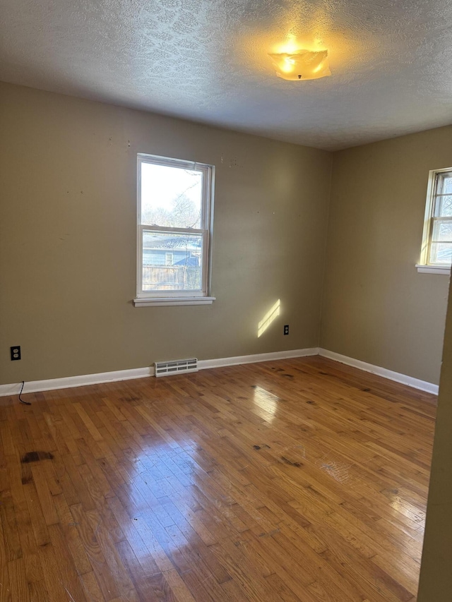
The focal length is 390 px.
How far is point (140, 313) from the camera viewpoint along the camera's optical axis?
3.89m

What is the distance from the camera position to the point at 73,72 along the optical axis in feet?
9.32

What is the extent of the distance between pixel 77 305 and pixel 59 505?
77.0 inches

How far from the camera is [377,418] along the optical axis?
322 cm

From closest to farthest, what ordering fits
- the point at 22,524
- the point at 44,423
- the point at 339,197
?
the point at 22,524
the point at 44,423
the point at 339,197

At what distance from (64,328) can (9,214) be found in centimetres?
106

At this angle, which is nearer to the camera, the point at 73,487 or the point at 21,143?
the point at 73,487

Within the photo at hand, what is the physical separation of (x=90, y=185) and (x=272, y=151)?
2122mm

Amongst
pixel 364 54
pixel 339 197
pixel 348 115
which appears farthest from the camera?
pixel 339 197

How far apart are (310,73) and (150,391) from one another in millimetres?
2825

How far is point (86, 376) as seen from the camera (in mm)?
3678

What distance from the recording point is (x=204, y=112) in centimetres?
359

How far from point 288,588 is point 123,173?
3369 millimetres

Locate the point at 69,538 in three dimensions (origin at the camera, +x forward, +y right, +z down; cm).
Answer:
(174, -70, 106)

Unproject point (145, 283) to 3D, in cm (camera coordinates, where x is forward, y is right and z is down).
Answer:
(394, -81, -18)

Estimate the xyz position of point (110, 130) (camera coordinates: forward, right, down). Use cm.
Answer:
(354, -105, -155)

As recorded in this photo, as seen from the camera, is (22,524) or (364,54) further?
(364,54)

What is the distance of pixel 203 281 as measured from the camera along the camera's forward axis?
14.1ft

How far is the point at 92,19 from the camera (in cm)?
215

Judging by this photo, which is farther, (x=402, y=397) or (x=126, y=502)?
(x=402, y=397)

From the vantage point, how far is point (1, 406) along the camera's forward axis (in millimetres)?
3115

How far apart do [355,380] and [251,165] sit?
263 centimetres

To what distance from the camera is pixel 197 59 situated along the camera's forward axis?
8.32 ft
